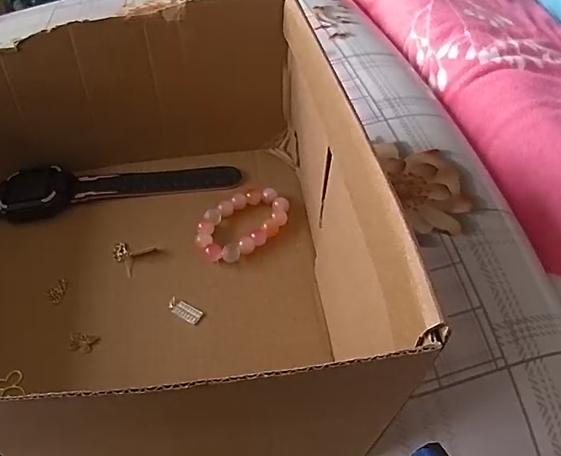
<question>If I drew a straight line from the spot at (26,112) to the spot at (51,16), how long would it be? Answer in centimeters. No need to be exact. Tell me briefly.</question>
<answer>The distance of the spot at (26,112) from the spot at (51,16) is about 37 cm.</answer>
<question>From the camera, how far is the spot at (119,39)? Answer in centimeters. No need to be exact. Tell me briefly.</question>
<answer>The spot at (119,39) is at a depth of 26 cm.</answer>
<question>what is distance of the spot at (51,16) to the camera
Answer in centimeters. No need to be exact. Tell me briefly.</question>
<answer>Seen from the camera, the spot at (51,16) lies at a depth of 55 cm.</answer>
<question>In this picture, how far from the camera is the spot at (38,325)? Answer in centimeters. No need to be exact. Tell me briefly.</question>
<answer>From where the picture was taken, the spot at (38,325) is about 24 cm away.</answer>
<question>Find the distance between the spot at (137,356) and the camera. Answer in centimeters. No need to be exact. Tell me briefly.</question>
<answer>The spot at (137,356) sits 23 cm from the camera.</answer>
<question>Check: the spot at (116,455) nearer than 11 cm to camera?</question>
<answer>no</answer>
